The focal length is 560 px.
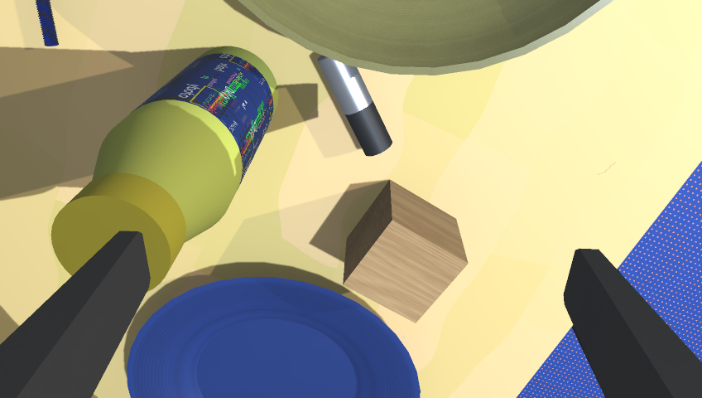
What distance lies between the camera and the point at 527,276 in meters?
0.301

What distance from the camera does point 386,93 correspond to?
0.845 feet

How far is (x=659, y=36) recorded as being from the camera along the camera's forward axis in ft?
0.793

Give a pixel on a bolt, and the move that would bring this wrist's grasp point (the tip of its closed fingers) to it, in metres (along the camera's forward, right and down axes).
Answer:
(47, 22), offset (0.118, -0.133, -0.091)

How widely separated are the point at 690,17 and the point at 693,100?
0.125 feet

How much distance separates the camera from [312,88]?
0.845 ft

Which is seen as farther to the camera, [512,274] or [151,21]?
[512,274]

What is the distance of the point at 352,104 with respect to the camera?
246 mm

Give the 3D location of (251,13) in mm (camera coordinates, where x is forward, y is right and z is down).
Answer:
(243, -44, -81)

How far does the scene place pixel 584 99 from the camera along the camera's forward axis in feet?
0.838

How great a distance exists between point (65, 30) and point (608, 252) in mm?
286

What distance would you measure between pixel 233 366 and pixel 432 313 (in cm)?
12.3

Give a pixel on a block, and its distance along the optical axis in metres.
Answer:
(403,253), 0.249 metres

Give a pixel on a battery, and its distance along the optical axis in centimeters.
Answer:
[357,105], 24.6 centimeters

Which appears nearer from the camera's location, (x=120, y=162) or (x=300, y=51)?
(x=120, y=162)

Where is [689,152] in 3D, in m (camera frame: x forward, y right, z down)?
(0.265, 0.162, -0.022)

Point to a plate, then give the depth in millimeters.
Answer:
(267, 346), 325 millimeters

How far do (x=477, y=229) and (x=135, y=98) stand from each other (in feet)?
0.595

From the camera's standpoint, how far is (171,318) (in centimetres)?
30.6

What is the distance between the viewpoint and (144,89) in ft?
0.856

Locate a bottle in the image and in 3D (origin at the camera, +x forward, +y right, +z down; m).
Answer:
(172, 162), at (0.155, -0.050, -0.010)

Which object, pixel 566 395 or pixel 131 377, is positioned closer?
pixel 131 377
